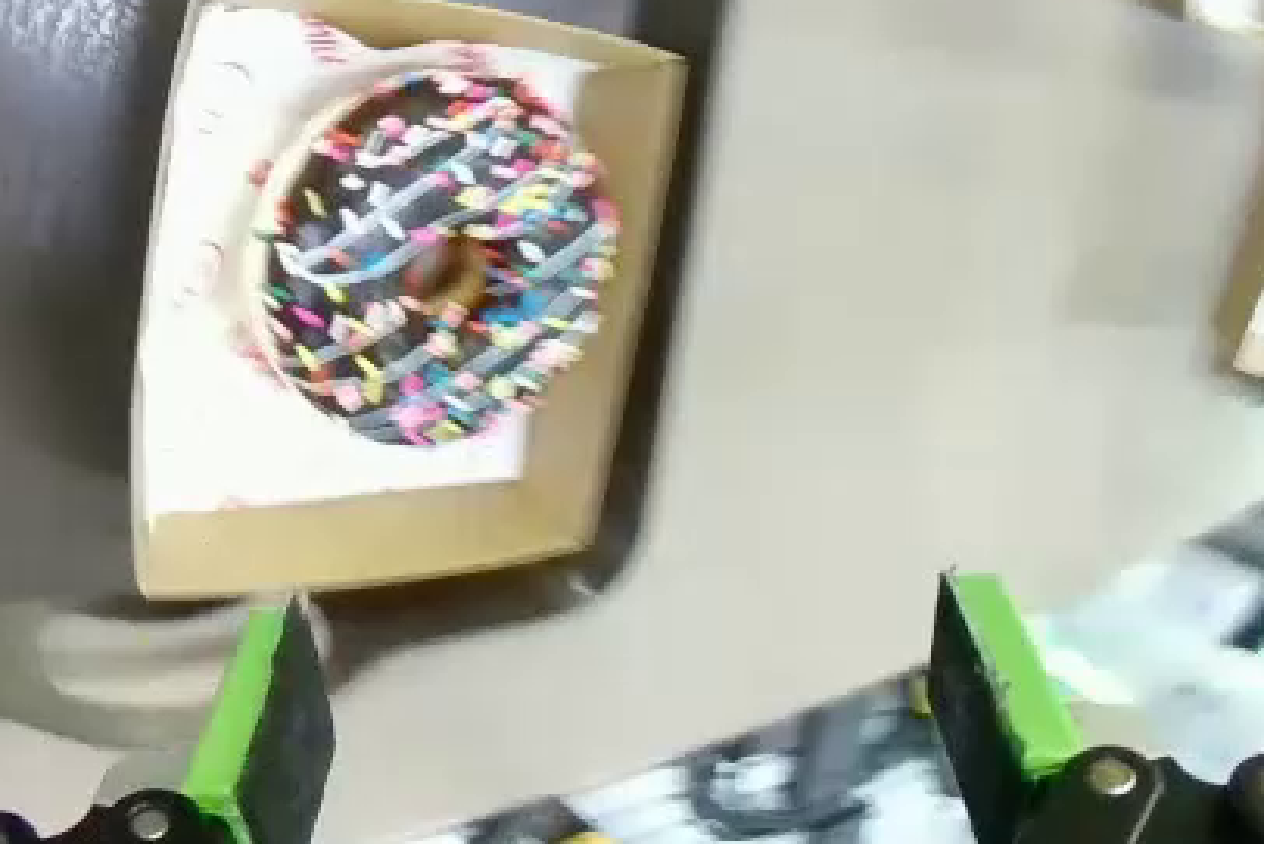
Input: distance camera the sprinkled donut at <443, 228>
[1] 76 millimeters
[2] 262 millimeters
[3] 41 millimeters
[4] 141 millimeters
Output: [2] 262 millimeters
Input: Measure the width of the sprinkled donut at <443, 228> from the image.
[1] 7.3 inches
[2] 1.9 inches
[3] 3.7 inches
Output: [3] 3.7 inches
